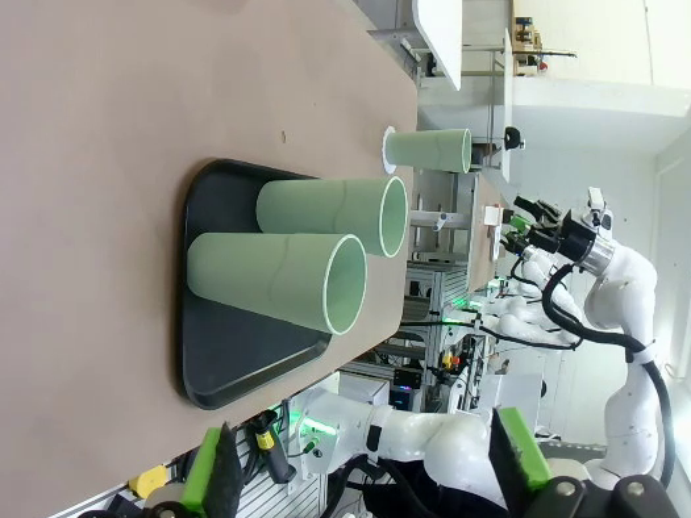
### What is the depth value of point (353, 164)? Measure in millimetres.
788

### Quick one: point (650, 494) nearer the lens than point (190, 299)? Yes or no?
yes

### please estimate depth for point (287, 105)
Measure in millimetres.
582

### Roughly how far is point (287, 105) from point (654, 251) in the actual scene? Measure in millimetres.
4913

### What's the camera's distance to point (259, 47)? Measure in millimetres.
509

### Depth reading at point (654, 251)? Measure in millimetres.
4239

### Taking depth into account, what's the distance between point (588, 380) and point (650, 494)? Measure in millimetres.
5131

